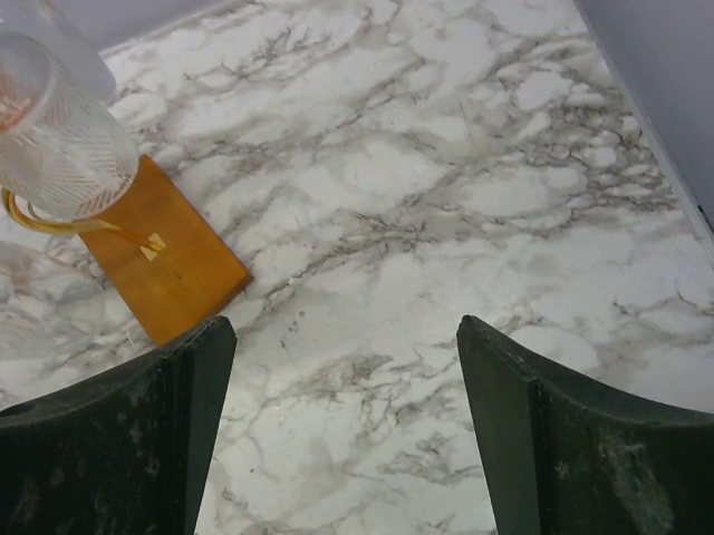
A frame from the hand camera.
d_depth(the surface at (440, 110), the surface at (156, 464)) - 37.9 centimeters
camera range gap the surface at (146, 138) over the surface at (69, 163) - 32.4 centimeters
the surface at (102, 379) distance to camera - 9.1 centimeters
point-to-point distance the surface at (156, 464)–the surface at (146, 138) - 54.7 centimeters
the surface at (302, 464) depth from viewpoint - 40.6 centimeters
